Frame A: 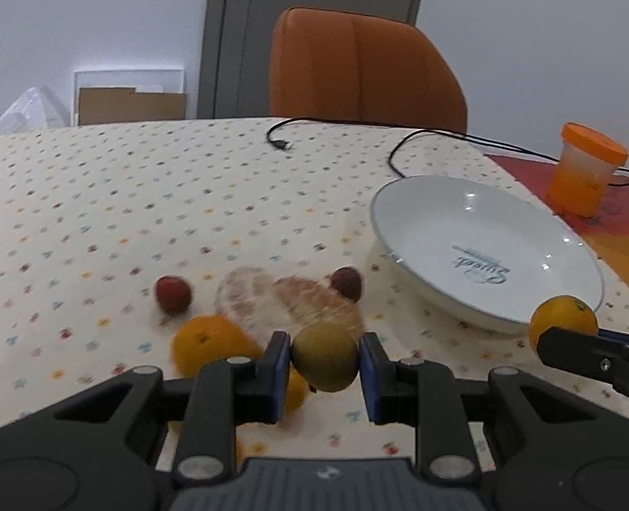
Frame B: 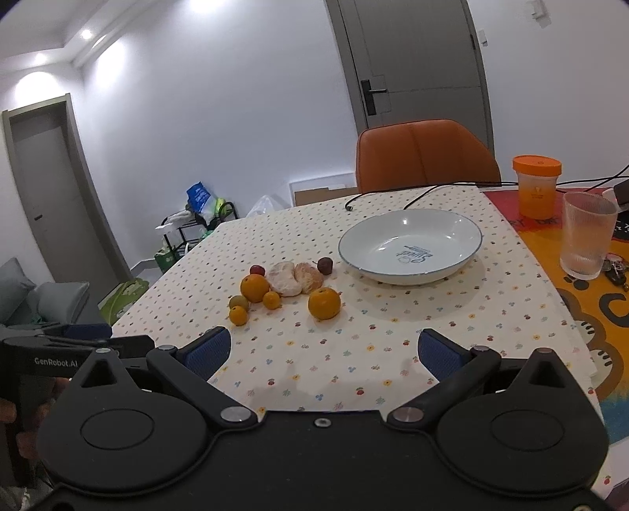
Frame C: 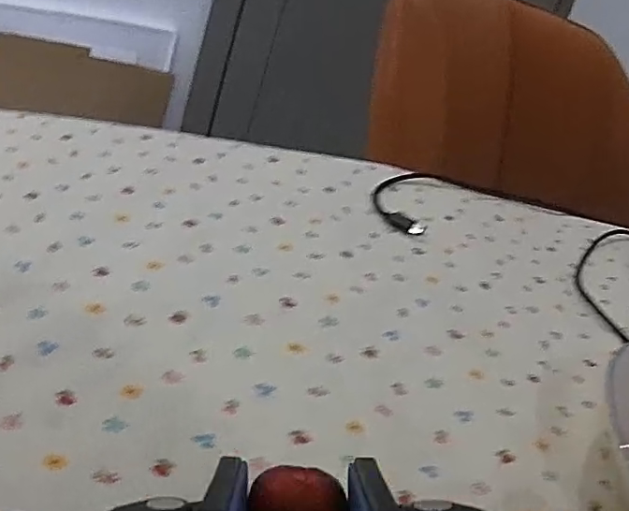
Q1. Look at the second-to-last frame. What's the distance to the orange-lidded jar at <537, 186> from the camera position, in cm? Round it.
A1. Around 41 cm

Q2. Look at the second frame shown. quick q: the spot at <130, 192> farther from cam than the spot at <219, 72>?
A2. Yep

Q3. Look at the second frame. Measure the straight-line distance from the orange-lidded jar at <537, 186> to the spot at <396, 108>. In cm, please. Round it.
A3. Around 142 cm

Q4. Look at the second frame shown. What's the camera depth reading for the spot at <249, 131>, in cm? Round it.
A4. Around 182 cm

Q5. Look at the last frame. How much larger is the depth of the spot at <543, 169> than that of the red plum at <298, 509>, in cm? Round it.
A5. Around 63 cm

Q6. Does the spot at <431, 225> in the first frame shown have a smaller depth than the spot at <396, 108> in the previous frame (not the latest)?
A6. Yep

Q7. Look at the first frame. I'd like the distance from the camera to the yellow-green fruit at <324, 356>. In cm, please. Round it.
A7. Around 14 cm

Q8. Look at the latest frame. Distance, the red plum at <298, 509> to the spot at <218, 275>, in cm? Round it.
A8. Around 22 cm

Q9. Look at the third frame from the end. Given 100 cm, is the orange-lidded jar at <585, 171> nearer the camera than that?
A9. Yep

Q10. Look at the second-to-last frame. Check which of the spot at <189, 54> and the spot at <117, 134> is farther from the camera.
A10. The spot at <117, 134>

